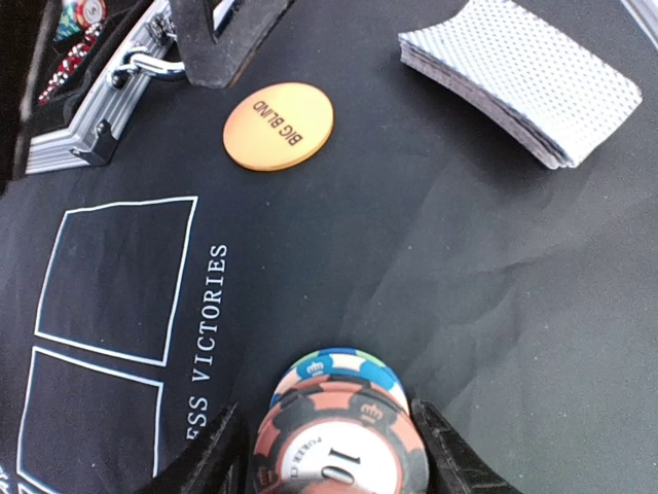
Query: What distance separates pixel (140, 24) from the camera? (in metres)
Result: 0.164 metres
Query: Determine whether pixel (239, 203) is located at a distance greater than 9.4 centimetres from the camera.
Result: Yes
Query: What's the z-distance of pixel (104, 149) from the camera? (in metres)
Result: 0.161 metres
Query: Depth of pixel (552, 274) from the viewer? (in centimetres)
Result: 10.1 centimetres
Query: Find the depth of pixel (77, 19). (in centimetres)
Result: 22.0 centimetres
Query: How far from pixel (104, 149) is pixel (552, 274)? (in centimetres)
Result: 21.5 centimetres
